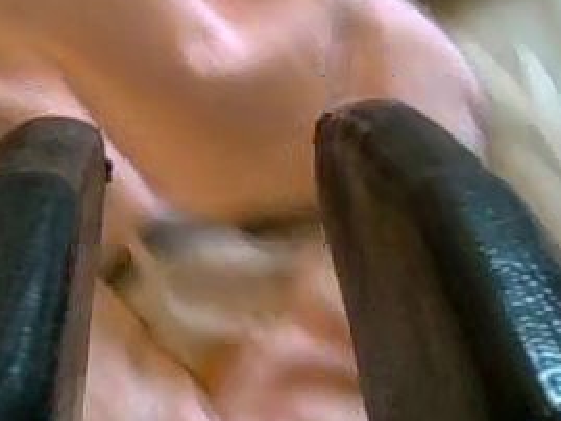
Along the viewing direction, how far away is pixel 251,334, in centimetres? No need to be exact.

Close to 22 centimetres.

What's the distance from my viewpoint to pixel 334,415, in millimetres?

Maybe 219 millimetres.

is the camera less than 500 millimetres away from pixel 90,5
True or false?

true

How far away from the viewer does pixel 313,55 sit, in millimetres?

It's 225 millimetres away.

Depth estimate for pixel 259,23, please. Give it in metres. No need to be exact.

Looks like 0.23 metres.

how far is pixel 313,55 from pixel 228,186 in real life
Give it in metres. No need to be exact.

Straight line: 0.04 metres.

